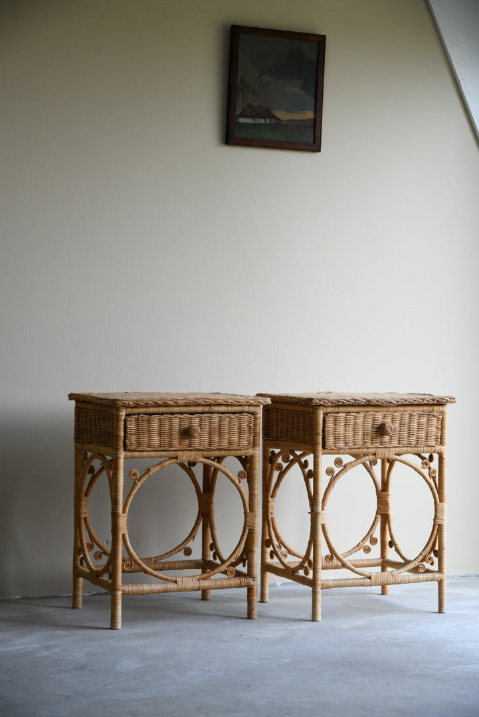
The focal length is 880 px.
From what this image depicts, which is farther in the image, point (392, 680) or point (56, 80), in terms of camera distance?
point (56, 80)

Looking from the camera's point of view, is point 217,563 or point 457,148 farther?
point 457,148

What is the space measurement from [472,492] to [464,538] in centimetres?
18

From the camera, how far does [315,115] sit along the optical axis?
3.22m

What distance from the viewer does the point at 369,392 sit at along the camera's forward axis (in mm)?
3270

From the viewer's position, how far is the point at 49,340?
9.64ft

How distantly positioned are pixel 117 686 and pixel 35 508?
1.01 metres

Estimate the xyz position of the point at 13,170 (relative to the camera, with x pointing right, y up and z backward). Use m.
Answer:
(-0.74, 0.62, -2.91)

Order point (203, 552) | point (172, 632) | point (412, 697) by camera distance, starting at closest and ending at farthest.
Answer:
point (412, 697) < point (172, 632) < point (203, 552)

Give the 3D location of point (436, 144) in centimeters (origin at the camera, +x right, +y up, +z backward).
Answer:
(76, 82, -340)

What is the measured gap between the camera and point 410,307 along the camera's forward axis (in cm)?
335

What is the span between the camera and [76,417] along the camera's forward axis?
8.96 feet

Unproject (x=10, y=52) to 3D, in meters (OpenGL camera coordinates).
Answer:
(-0.75, 1.00, -2.90)

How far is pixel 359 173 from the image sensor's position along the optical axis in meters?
3.30

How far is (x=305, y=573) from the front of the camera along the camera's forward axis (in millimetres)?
2742

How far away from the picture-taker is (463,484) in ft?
11.2

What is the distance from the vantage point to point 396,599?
9.80 ft

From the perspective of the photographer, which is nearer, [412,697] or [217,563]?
[412,697]

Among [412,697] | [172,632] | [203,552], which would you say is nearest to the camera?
[412,697]

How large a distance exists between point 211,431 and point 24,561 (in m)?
0.84

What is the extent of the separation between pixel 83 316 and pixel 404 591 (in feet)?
4.82

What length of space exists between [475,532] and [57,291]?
182cm

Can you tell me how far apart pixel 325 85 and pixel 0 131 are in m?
1.19
